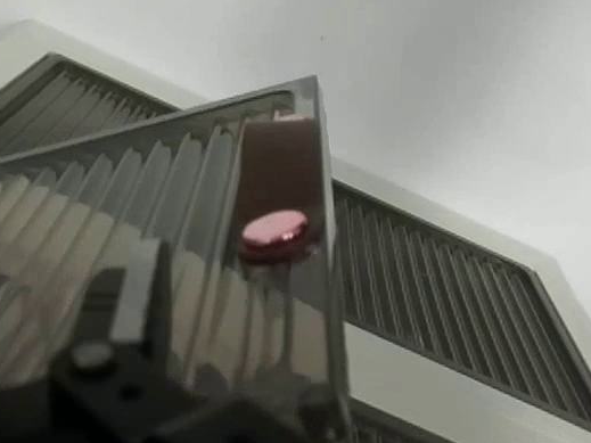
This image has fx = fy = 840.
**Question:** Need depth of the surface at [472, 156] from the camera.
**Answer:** 646 mm

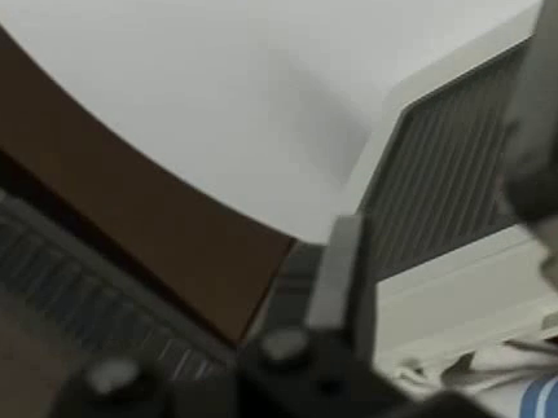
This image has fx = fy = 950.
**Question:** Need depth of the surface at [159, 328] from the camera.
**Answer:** 534 mm

